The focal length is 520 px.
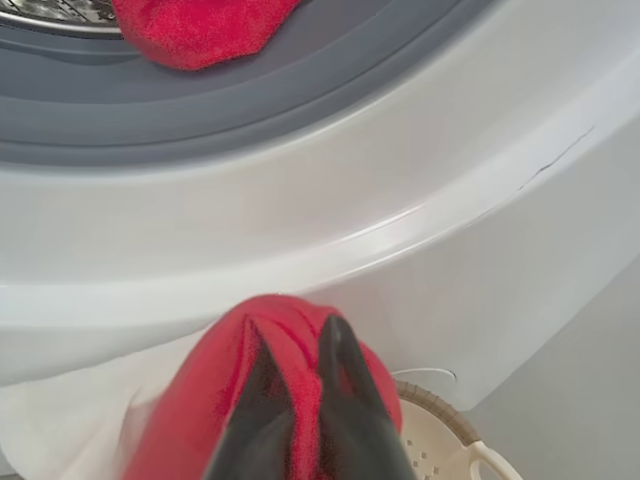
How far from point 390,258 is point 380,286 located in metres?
0.020

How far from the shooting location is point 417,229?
9.53 inches

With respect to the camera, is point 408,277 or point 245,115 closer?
point 245,115

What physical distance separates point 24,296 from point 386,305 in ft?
0.571

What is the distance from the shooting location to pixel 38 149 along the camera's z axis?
180 mm

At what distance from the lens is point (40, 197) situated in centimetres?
19.1

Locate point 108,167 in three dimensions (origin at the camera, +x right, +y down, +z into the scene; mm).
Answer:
(-78, -27, 188)

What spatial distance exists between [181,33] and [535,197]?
0.539ft

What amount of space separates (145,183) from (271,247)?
0.225 ft

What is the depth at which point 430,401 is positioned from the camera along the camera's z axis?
0.314m

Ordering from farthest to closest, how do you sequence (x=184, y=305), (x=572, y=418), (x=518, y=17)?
(x=572, y=418) → (x=184, y=305) → (x=518, y=17)

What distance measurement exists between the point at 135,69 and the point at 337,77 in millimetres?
84

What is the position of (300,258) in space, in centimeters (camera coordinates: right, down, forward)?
(-1.0, 0.9, 24.9)

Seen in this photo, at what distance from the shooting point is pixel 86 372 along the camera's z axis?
0.823ft

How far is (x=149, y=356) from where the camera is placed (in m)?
0.245

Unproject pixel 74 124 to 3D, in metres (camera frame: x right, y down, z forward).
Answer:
(-0.092, -0.043, 0.189)

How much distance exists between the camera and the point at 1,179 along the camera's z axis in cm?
18.0

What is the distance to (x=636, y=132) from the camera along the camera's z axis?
0.694 feet

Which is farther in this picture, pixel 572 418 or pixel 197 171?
pixel 572 418

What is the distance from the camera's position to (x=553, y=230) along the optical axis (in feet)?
0.834

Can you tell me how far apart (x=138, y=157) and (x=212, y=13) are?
62mm

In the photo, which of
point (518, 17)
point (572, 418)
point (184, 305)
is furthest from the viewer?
point (572, 418)
